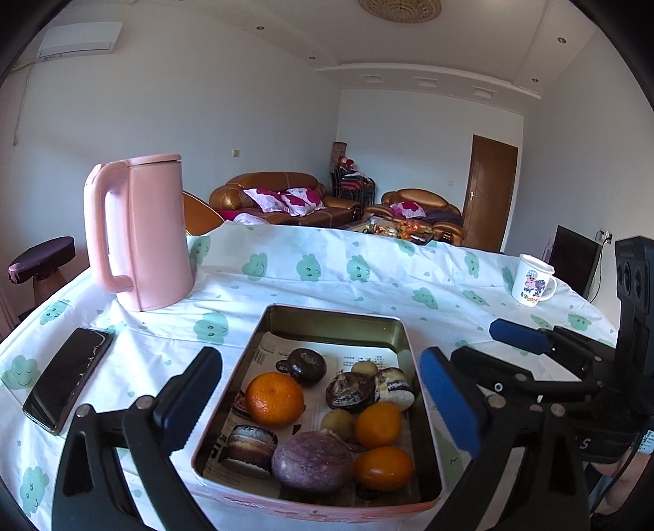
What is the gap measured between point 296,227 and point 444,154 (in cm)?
432.6

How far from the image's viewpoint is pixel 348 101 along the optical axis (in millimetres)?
3998

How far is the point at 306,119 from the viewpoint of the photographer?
11.338 feet

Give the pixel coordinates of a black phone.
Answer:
(68,384)

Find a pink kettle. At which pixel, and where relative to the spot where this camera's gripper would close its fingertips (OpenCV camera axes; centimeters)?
(138, 233), offset (-23.6, -9.6, 12.9)

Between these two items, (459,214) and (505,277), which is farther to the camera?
(459,214)

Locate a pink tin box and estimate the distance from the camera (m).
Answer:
(339, 322), 0.274 m

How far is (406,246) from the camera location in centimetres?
49.7

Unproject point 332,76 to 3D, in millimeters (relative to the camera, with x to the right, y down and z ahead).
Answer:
(215, -3628, 3373)

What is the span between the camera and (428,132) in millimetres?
3565

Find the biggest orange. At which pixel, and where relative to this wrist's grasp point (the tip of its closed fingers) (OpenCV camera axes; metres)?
(274, 398), offset (-0.033, 0.053, 0.038)

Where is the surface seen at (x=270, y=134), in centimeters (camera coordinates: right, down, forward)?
(-67.9, -197.7, 296.2)

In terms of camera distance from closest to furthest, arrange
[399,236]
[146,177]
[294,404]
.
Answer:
1. [294,404]
2. [146,177]
3. [399,236]

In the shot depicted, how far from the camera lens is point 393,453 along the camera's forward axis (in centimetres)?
13.3

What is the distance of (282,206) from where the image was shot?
252.3cm

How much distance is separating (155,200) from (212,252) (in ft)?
0.58

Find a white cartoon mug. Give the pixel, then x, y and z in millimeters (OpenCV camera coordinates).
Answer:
(531,283), at (459, 9, 399)

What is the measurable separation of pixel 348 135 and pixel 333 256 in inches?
186.55

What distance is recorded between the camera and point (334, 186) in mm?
4296

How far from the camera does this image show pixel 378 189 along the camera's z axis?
4.35 metres

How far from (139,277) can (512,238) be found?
15.375 ft
